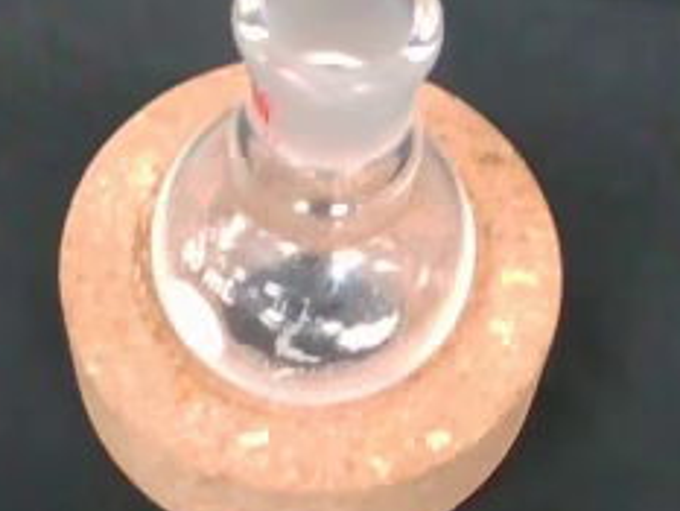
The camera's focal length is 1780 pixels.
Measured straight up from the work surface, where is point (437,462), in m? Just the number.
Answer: 0.028
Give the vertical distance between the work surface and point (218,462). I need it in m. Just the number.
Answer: 0.028
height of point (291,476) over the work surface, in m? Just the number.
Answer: 0.028
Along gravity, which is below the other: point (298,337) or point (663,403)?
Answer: point (663,403)
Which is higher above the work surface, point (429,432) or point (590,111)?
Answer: point (429,432)
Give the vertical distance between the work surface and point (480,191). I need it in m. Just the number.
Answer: 0.030
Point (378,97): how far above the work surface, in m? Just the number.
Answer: 0.087
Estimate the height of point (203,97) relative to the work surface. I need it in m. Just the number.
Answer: 0.030
